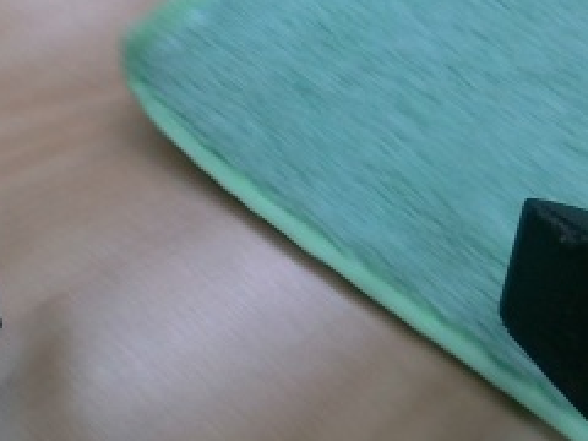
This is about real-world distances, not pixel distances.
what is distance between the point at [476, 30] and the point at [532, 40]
~1.6 cm
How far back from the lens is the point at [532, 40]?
~16.1 cm
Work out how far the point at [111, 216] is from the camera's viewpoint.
~11.8 cm
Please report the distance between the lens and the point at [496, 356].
~11.7 cm
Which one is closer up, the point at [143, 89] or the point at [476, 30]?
the point at [143, 89]
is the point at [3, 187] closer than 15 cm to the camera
yes
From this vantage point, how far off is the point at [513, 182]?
~13.8 cm
